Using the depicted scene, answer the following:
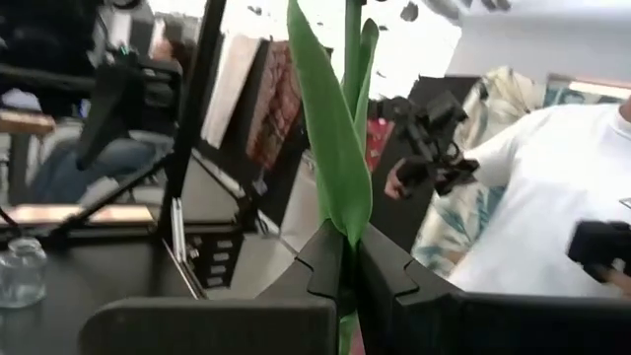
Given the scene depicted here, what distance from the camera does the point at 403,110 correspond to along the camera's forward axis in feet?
2.408

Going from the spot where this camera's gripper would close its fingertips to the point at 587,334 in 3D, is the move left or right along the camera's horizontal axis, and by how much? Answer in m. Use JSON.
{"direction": "right", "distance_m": 0.020}

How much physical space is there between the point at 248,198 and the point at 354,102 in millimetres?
904

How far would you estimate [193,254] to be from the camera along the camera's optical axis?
882 millimetres

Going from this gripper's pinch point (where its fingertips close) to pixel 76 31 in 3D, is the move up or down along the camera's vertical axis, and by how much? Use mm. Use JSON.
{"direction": "up", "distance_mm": 129}

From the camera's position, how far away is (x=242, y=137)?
3.644m

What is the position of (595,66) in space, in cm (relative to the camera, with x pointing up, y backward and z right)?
(107.6, -299.6, 263.1)

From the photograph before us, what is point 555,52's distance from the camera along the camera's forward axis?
10.507 feet

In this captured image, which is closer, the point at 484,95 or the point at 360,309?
the point at 360,309

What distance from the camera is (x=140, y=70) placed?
0.250 meters

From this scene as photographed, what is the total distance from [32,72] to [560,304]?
31.9cm

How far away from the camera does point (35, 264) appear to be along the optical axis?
49.7cm

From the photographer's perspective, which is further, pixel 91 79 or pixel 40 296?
pixel 40 296

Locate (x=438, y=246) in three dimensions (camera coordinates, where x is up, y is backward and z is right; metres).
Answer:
(-0.426, -2.059, 0.780)

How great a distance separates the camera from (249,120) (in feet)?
11.836

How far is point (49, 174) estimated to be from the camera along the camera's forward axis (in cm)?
173.9

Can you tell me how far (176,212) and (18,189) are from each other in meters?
1.436

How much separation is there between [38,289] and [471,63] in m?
4.248

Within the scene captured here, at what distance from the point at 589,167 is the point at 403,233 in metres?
1.793

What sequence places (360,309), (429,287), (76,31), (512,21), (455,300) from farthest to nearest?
(512,21)
(76,31)
(360,309)
(429,287)
(455,300)

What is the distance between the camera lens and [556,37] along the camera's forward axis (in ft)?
10.526

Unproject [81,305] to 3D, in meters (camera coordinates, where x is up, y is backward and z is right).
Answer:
(-0.215, -0.542, -0.405)

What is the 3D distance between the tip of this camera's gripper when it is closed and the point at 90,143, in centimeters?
19.4

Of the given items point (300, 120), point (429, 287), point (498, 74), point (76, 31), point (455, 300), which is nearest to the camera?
point (455, 300)

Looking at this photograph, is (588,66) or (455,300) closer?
(455,300)

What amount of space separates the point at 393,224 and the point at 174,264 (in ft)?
6.383

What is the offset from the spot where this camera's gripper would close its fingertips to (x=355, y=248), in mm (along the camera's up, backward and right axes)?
(0, 22, 0)
